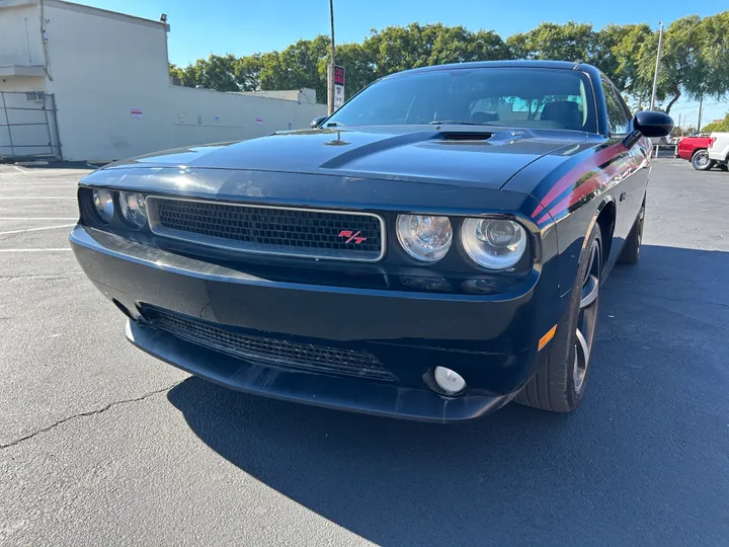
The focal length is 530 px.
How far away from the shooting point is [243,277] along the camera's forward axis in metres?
1.72

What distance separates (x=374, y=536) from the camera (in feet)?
5.40

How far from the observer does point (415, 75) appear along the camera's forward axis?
3598 millimetres

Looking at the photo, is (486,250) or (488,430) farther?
(488,430)

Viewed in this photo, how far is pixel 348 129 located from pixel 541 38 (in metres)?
41.0

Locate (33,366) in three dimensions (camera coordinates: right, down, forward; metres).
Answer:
(-1.70, 0.48, 2.73)

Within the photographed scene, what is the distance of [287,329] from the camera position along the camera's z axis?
5.60 ft

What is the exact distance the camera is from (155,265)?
6.28ft

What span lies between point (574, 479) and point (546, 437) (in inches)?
10.1

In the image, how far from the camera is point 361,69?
44375mm

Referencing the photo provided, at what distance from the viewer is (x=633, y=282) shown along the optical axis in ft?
14.5

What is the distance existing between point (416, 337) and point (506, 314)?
0.27m

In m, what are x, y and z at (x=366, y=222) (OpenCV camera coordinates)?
(0.00, -0.15, 1.61)

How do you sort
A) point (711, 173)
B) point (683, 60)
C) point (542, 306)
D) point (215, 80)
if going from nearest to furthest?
point (542, 306)
point (711, 173)
point (683, 60)
point (215, 80)

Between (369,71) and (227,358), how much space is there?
150 feet

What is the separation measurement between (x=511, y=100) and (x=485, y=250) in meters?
1.78

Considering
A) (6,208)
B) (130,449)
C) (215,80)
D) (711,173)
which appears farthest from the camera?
(215,80)

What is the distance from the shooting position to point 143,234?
82.6 inches

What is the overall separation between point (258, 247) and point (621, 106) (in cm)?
354

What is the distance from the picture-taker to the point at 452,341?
1.54 meters

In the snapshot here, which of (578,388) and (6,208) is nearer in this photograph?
(578,388)

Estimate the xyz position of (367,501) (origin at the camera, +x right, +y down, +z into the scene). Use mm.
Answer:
(9, 768, 1789)

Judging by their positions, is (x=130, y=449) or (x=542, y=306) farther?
(x=130, y=449)
